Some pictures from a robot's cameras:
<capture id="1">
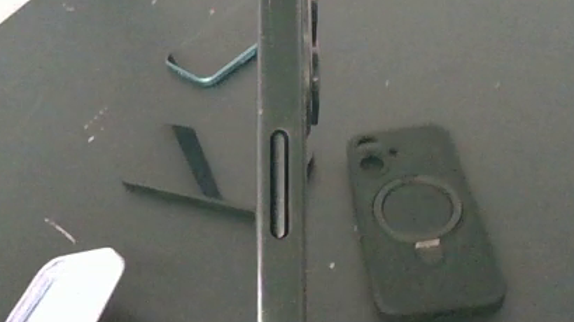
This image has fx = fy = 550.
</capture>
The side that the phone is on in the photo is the right.
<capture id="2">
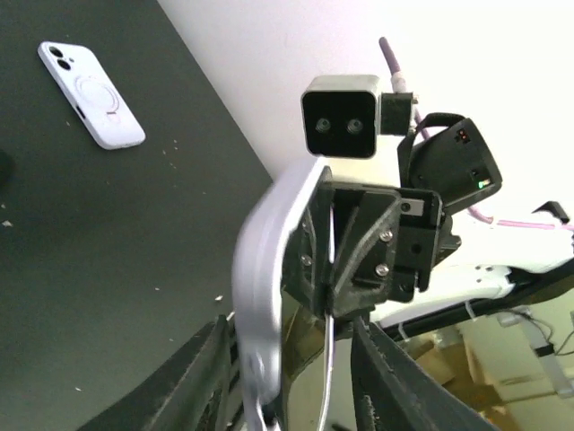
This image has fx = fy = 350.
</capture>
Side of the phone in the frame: left.
